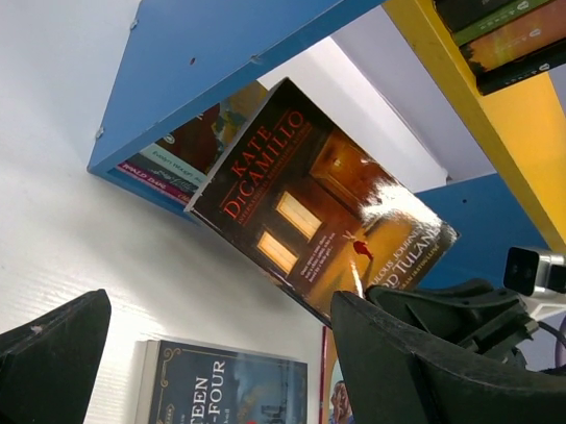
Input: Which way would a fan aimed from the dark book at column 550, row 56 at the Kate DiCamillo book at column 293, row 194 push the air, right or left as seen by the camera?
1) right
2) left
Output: 2)
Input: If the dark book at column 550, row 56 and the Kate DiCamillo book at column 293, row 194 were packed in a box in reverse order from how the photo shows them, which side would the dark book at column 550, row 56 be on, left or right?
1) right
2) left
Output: 2)
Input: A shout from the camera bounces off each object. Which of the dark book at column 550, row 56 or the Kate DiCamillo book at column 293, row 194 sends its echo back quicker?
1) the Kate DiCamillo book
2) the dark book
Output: 2)
